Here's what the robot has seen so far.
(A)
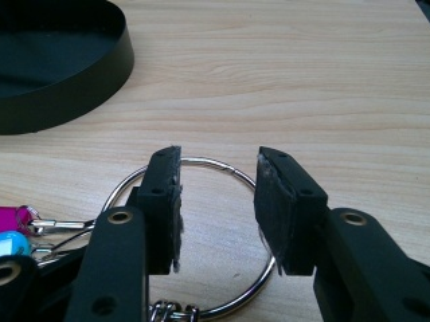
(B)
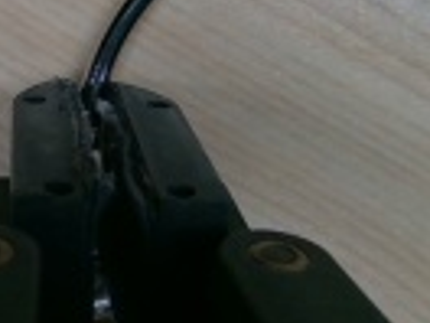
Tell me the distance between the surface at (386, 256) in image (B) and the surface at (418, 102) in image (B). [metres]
0.025 meters
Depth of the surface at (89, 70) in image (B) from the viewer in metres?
0.104 meters
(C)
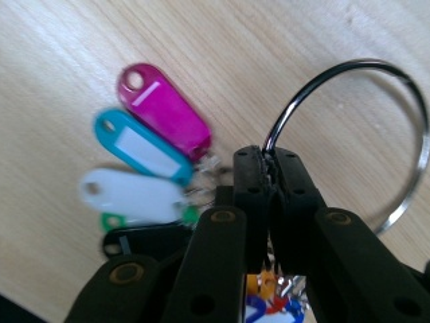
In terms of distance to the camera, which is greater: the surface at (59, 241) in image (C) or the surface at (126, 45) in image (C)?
the surface at (59, 241) in image (C)
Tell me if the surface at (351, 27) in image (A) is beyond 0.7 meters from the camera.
no
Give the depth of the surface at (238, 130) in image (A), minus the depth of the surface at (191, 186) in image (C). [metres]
0.048 meters
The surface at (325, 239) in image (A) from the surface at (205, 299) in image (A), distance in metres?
0.067 meters
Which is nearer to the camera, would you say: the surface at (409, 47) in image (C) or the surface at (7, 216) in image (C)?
the surface at (409, 47) in image (C)
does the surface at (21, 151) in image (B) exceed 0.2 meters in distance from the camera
no
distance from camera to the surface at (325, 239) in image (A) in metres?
0.075 meters
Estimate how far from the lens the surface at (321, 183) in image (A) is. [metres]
0.158 meters
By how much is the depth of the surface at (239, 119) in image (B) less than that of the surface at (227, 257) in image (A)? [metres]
0.021 meters
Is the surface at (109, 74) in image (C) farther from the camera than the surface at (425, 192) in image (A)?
no
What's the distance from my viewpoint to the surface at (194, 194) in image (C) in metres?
0.135 meters
